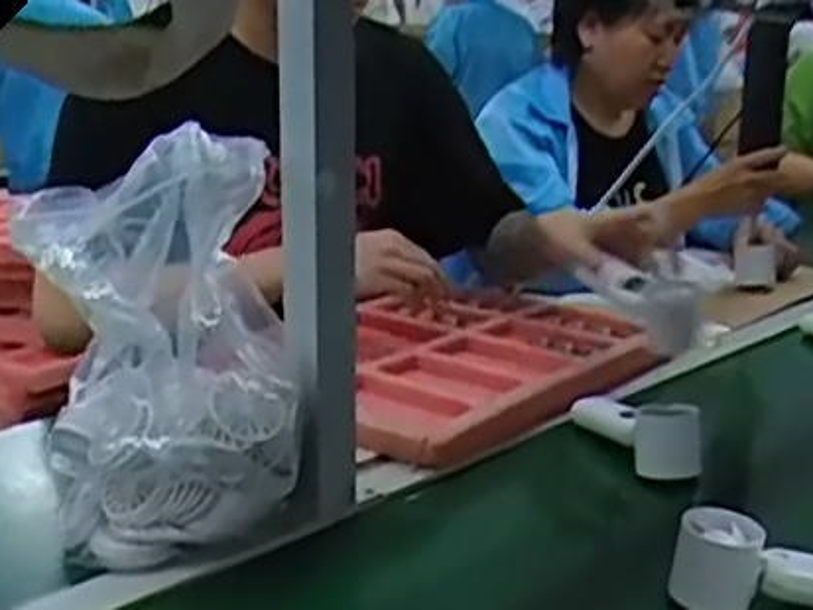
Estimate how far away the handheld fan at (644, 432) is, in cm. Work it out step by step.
Endpoints: (569, 416), (700, 427)
Real size: about 11.2 cm
Size in the image = sqrt((700 - 569)^2 + (427 - 416)^2) = 131 px
Focal length: about 1150 px
Distance = focal length * real size / size in the image = 1150 * 11.2 / 131 = 98.3 cm
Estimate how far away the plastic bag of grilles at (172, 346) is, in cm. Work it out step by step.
Endpoints: (153, 141), (218, 540)
Real size: about 27.1 cm
Size in the image = sqrt((218 - 153)^2 + (540 - 141)^2) = 404 px
Distance = focal length * real size / size in the image = 1150 * 27.1 / 404 = 77.1 cm
